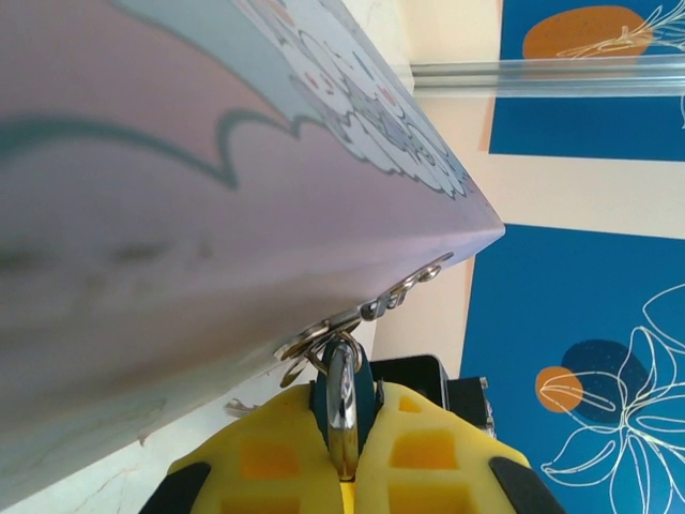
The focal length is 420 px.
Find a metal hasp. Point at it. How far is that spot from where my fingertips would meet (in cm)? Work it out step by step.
Where the fingertips would meet: at (350, 411), depth ≈ 9.3 cm
Metal hasp: at (340, 398), depth ≈ 7.2 cm
Forward = object depth - fingertip depth = 7.2 - 9.3 = -2.1 cm
Right of the fingertips ≈ -0.2 cm
Down from the fingertips ≈ -1.0 cm
Distance = √(forward² + right² + down²) = √((-2.1)² + (-0.2)² + (-1.0)²) = 2.3 cm
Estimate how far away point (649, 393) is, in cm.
54.2
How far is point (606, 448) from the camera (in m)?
0.55
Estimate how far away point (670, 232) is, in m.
0.57
